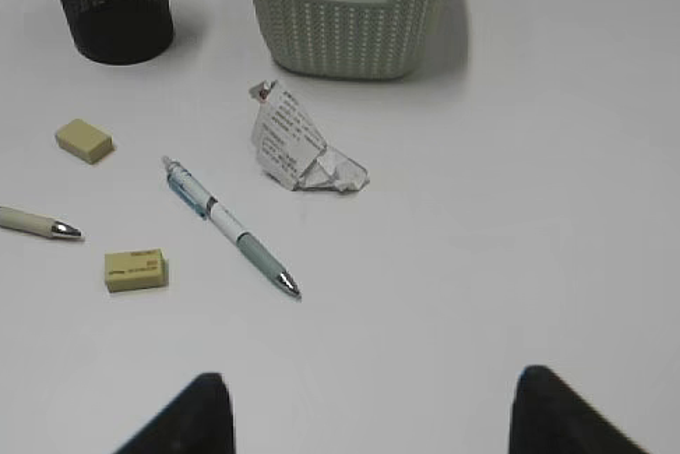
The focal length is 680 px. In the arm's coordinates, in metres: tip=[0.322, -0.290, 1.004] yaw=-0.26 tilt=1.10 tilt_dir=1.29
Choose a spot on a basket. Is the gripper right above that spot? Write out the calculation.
Basket: at (348, 17)
Spot straight below the gripper: below the picture
Offset right in the picture ≈ -0.008 m
Offset up in the picture ≈ 0.388 m
Picture right, in the arm's axes = (cos(yaw), sin(yaw)) = (cos(-0.26), sin(-0.26)) = (0.966, -0.257)
Picture up, in the arm's axes = (-sin(yaw), cos(yaw)) = (0.257, 0.966)
Move = offset right * picture right + offset up * picture up = -0.008 * (0.966, -0.257) + 0.388 * (0.257, 0.966) = (0.092, 0.377) m
Goal = tip + move = (0.322, -0.290) + (0.092, 0.377) = (0.414, 0.087) m
Length of the move = sqrt(0.092^2 + 0.377^2) = 0.388 m
Lined up (within 0.02 m)? 0.388 >= 0.02, so no
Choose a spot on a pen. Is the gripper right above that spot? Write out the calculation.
Pen: at (231, 227)
Spot straight below the gripper: below the picture
Offset right in the picture ≈ -0.079 m
Offset up in the picture ≈ 0.237 m
Picture right, in the arm's axes = (cos(yaw), sin(yaw)) = (cos(-0.26), sin(-0.26)) = (0.966, -0.257)
Picture up, in the arm's axes = (-sin(yaw), cos(yaw)) = (0.257, 0.966)
Move = offset right * picture right + offset up * picture up = -0.079 * (0.966, -0.257) + 0.237 * (0.257, 0.966) = (-0.015, 0.249) m
Goal = tip + move = (0.322, -0.290) + (-0.015, 0.249) = (0.307, -0.041) m
Length of the move = sqrt((-0.015)^2 + 0.249^2) = 0.249 m
Lined up (within 0.02 m)? 0.249 >= 0.02, so no
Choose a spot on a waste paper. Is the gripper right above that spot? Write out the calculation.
Waste paper: at (299, 150)
Spot straight below the gripper: below the picture
Offset right in the picture ≈ -0.038 m
Offset up in the picture ≈ 0.292 m
Picture right, in the arm's axes = (cos(yaw), sin(yaw)) = (cos(-0.26), sin(-0.26)) = (0.966, -0.257)
Picture up, in the arm's axes = (-sin(yaw), cos(yaw)) = (0.257, 0.966)
Move = offset right * picture right + offset up * picture up = -0.038 * (0.966, -0.257) + 0.292 * (0.257, 0.966) = (0.038, 0.292) m
Goal = tip + move = (0.322, -0.290) + (0.038, 0.292) = (0.360, 0.002) m
Length of the move = sqrt(0.038^2 + 0.292^2) = 0.294 m
Lined up (within 0.02 m)? 0.294 >= 0.02, so no
